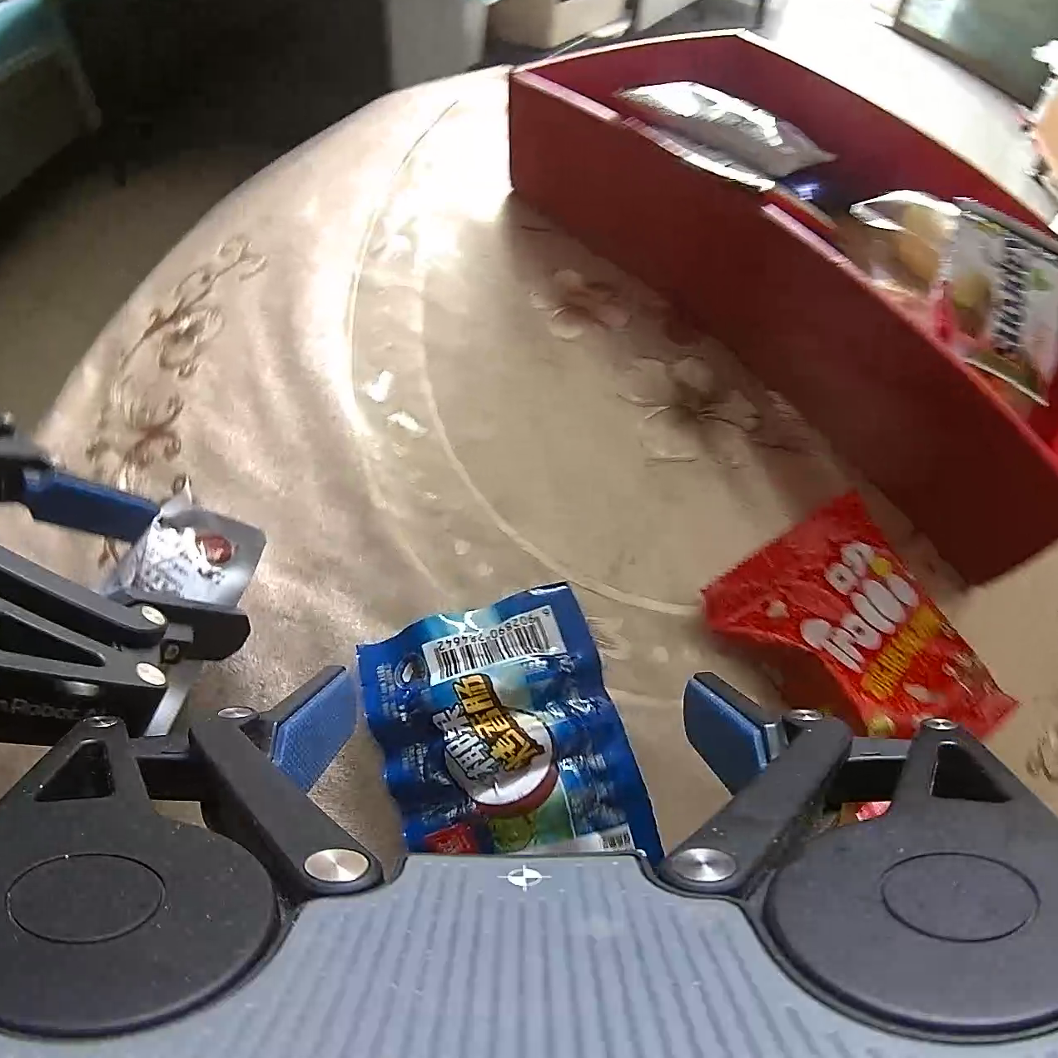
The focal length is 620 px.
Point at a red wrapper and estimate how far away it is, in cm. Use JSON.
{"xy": [827, 605], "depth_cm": 18.3}
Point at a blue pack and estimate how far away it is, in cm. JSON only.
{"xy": [494, 725], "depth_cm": 15.4}
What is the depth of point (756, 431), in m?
0.220
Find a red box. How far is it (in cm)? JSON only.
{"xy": [994, 484], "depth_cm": 16.1}
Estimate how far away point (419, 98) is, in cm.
32.5
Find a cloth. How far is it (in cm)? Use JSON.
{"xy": [375, 360], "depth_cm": 23.0}
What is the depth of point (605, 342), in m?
0.235
